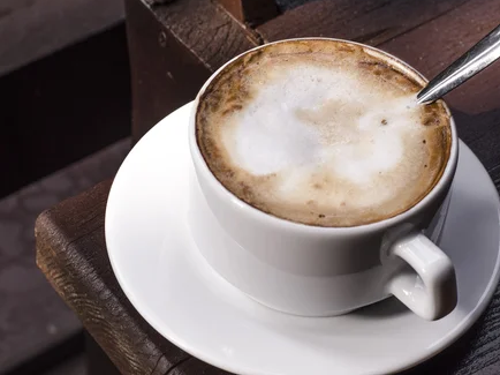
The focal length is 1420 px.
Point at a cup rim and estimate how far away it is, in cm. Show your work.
Location: (307, 226)
Edges: (189, 148), (454, 166)
Size in pixels = sqrt((454 - 189)^2 + (166 - 148)^2) = 266 px
Actual size ≈ 9.7 cm
Distance = focal length * actual size / size in pixels = 1420 * 9.7 / 266 = 51.8 cm
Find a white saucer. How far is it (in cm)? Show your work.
Location: (264, 329)
Edges: (108, 253), (482, 312)
Size in pixels = sqrt((482 - 108)^2 + (312 - 253)^2) = 379 px
Actual size ≈ 14.5 cm
Distance = focal length * actual size / size in pixels = 1420 * 14.5 / 379 = 54.3 cm
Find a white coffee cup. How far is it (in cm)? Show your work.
Location: (324, 252)
Edges: (190, 224), (453, 268)
Size in pixels = sqrt((453 - 190)^2 + (268 - 224)^2) = 267 px
Actual size ≈ 9.7 cm
Distance = focal length * actual size / size in pixels = 1420 * 9.7 / 267 = 51.6 cm
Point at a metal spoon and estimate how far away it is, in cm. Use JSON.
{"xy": [483, 52], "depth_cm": 56.1}
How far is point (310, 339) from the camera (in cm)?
53.3
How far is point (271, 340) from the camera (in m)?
0.53
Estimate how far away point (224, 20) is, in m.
0.72
